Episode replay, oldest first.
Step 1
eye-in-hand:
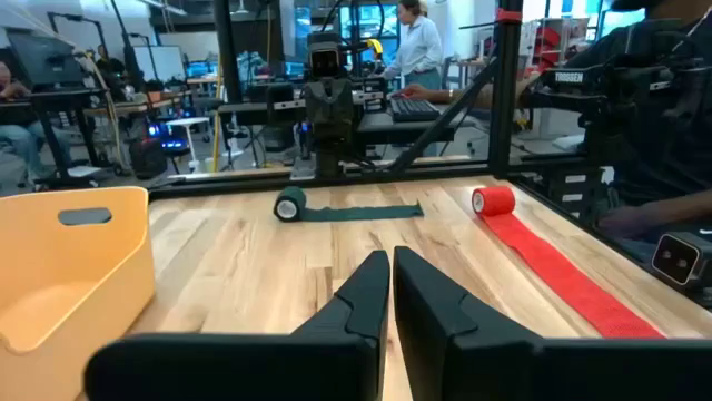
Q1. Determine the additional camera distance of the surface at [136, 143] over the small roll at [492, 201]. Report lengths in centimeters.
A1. 337.6

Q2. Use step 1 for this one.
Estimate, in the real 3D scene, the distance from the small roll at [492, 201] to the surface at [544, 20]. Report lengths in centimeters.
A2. 512.6

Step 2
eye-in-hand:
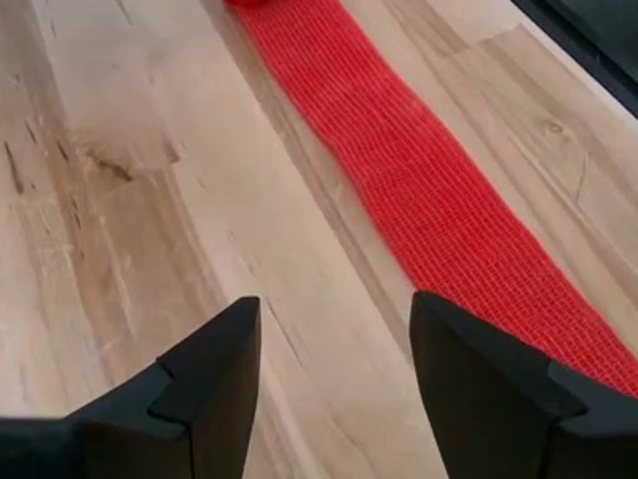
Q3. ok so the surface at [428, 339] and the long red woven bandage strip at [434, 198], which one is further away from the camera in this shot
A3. long red woven bandage strip at [434, 198]

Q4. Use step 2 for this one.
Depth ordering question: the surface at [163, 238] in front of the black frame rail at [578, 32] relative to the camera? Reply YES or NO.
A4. YES

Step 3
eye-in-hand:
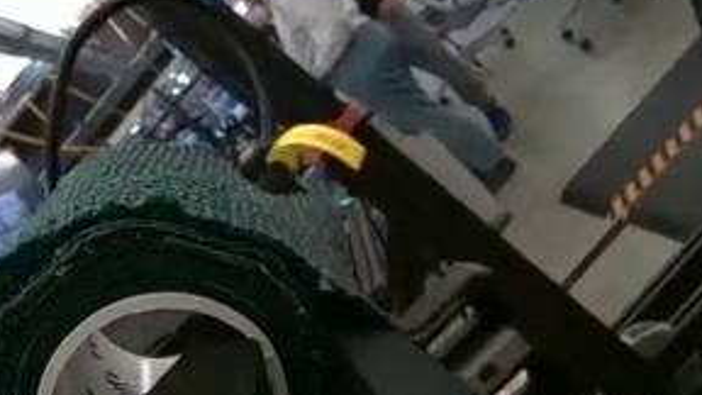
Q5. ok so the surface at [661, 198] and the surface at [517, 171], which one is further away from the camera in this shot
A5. surface at [517, 171]

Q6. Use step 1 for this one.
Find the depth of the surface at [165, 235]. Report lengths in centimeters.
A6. 59.3

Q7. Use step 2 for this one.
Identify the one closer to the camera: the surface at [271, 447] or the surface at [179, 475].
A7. surface at [179, 475]

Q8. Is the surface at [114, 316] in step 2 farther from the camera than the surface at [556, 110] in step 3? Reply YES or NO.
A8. NO

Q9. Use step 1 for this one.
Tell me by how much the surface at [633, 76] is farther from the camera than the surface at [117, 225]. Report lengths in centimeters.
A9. 23.9

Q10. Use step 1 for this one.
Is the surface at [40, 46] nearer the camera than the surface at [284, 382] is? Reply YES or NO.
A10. NO

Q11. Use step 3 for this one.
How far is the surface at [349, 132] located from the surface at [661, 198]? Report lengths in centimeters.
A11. 232.4

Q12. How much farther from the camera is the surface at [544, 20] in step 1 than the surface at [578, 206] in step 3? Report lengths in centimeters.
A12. 144.2

